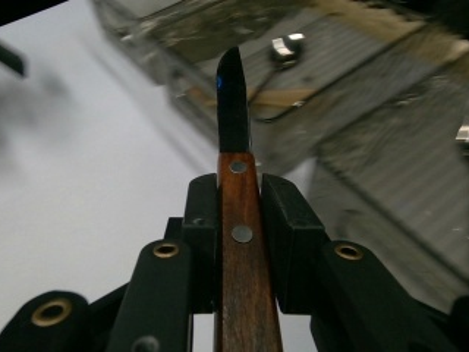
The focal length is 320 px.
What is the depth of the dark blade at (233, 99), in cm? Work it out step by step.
Physical size ≈ 1.2 cm
Edges: (218, 100), (247, 99)
Size in pixels = √((247 − 218)² + (100 − 99)²) = 29 px
Depth = focal length × physical size / size in pixels = 320 × 1.2 / 29 = 13.2 cm
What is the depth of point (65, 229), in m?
0.255
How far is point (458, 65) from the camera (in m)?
0.229
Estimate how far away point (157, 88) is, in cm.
35.0
